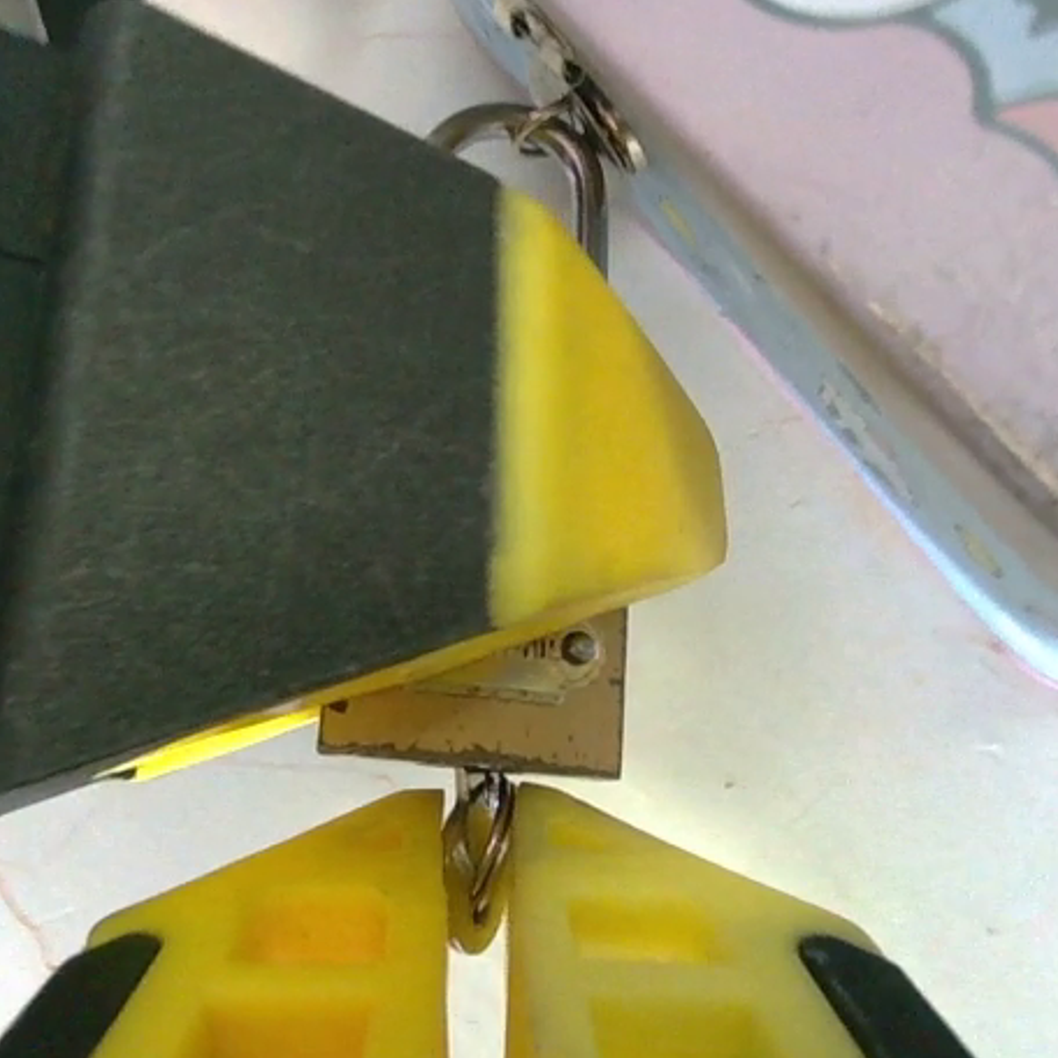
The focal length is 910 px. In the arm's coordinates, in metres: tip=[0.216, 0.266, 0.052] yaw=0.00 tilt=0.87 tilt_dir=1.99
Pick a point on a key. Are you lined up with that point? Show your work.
Key: at (476, 824)
Going straight down, the gripper lands at: (602, 829)
Gap right in the image ≈ 0.002 m
Gap up in the image ≈ 0.002 m
Image right, in the arm's axes = (cos(yaw), sin(yaw)) = (cos(0.00), sin(0.00)) = (1.000, 0.000)
Image up, in the arm's axes = (-sin(yaw), cos(yaw)) = (0.000, 1.000)
Move = gap right × image right + gap up × image up = 0.002 × (1.000, 0.000) + 0.002 × (0.000, 1.000) = (0.002, 0.002) m
New position = tip + move = (0.216, 0.266) + (0.002, 0.002) = (0.218, 0.268) m
Distance to move = √(0.002² + 0.002²) = 0.003 m
Lined up (within 0.02 m)? 0.003 < 0.02, so yes
